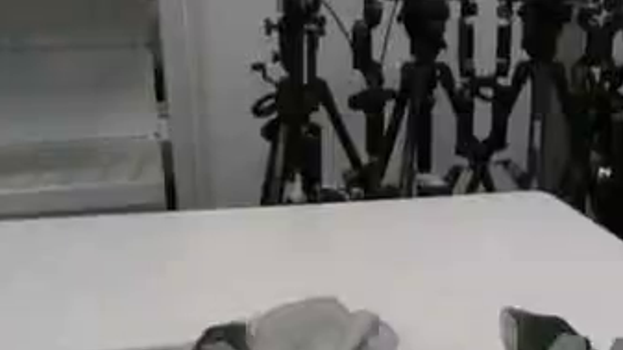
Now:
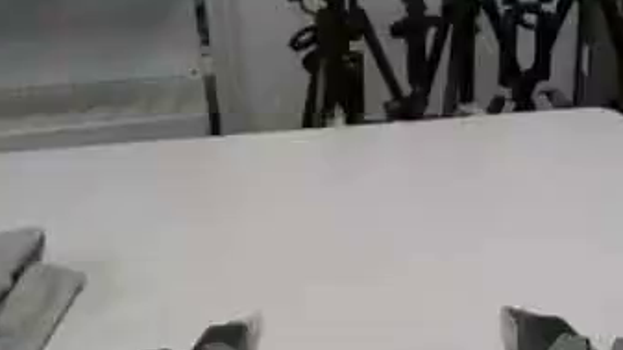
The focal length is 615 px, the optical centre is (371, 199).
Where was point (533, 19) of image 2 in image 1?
[489, 92]
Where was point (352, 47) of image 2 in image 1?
[311, 118]
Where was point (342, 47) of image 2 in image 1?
[302, 118]
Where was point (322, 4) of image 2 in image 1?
[283, 74]
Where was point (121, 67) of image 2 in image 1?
[82, 128]
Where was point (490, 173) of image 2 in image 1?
[429, 261]
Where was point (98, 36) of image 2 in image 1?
[61, 96]
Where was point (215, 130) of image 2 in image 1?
[171, 198]
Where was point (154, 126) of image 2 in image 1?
[110, 192]
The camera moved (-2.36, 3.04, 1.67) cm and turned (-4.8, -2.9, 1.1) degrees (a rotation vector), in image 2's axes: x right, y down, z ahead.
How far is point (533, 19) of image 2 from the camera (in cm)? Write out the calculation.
Match in image 1: (489, 92)
Lens distortion: small
With the camera's turn undone = (489, 92) rotated by (4.8, 2.9, -1.1) degrees = (522, 34)
Disparity in y = 34 - 19 = 15 px
Pixels from centre = 34 - 199 = -165 px
Depth = (focal length * move down - pixels from centre * move ahead) / disparity = (615 * 3.04 - (-165) * 1.67) / 15 = (1869.6 - (-275.55)) / 15 = 2145.15 / 15 = 143.0 cm
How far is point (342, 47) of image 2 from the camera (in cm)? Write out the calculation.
Match in image 1: (302, 118)
Lens distortion: small
With the camera's turn undone = (302, 118) rotated by (4.8, 2.9, -1.1) degrees = (331, 66)
Disparity in y = 66 - 47 = 19 px
Pixels from centre = 66 - 199 = -133 px
Depth = (focal length * move down - pixels from centre * move ahead) / disparity = (615 * 3.04 - (-133) * 1.67) / 19 = (1869.6 - (-222.11)) / 19 = 2091.71 / 19 = 110.1 cm
